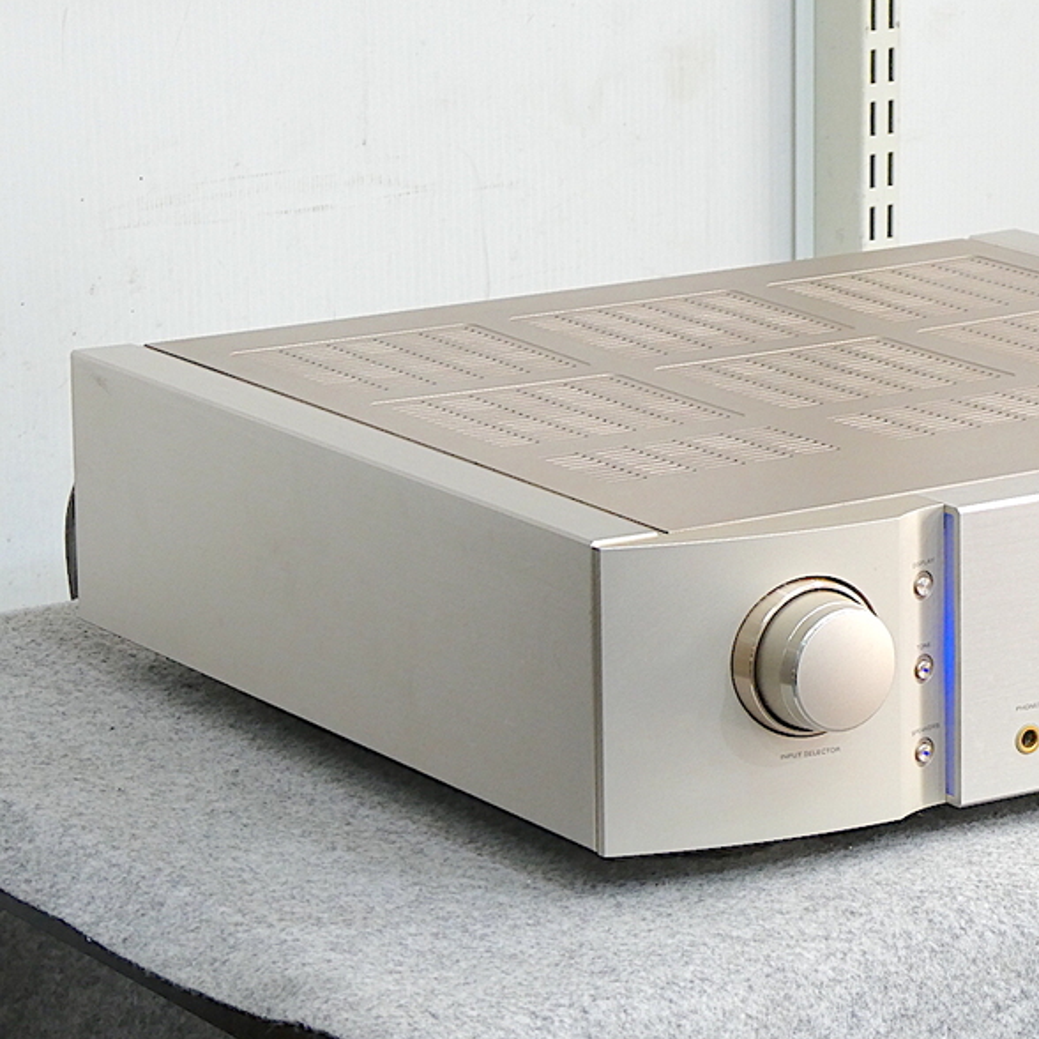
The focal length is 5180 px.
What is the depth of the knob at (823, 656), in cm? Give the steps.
Endpoints: (732, 656), (895, 656)
Physical span ~ 5.3 cm
Span in pixels = 895 - 732 = 163 px
Depth = focal length * physical span / span in pixels = 5180 * 5.3 / 163 = 168.4 cm
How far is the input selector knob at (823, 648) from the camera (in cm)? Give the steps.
Endpoints: (731, 657), (895, 657)
Physical span ~ 5.3 cm
Span in pixels = 895 - 731 = 164 px
Depth = focal length * physical span / span in pixels = 5180 * 5.3 / 164 = 167.4 cm
